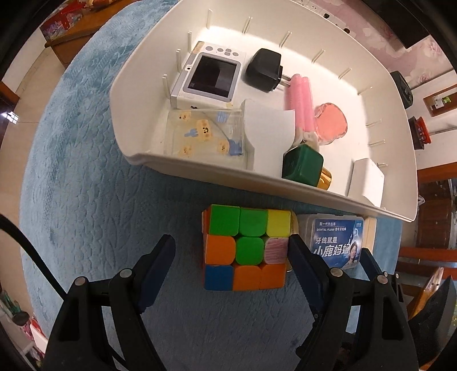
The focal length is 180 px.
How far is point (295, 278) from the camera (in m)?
0.166
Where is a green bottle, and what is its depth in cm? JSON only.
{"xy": [302, 165], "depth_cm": 14.0}
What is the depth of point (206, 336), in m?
0.140
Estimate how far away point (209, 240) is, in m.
0.106
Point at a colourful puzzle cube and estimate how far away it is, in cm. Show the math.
Pixel: (245, 247)
Endpoints: (235, 250), (264, 252)
Apparent size = sqrt((264 - 235)**2 + (252 - 250)**2) = 29 px
Real size ~ 1.9 cm
Depth = focal length * real size / apparent size = 180 * 1.9 / 29 = 11.8 cm
